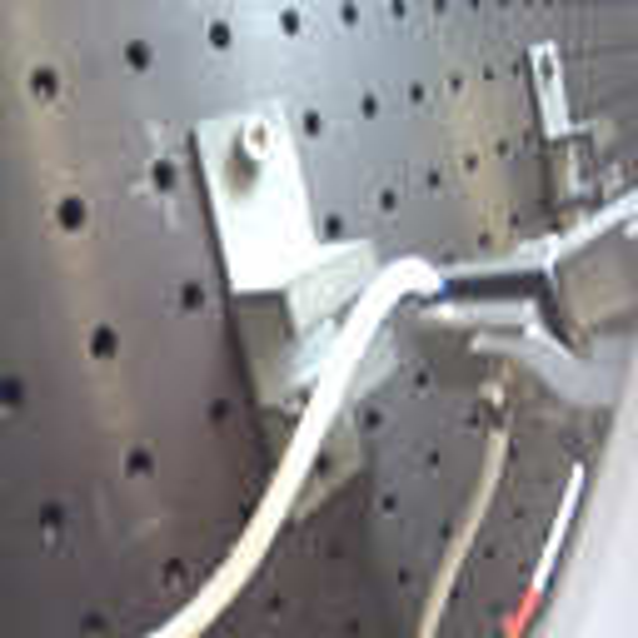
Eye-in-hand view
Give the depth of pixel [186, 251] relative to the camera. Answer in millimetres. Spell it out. One hundred thirty millimetres.
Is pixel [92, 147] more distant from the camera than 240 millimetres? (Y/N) N.
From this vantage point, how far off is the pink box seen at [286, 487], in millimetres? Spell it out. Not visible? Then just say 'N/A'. N/A
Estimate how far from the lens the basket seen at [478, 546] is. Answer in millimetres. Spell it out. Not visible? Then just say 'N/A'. N/A
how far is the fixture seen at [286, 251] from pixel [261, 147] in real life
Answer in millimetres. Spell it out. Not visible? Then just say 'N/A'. Twenty-three millimetres.
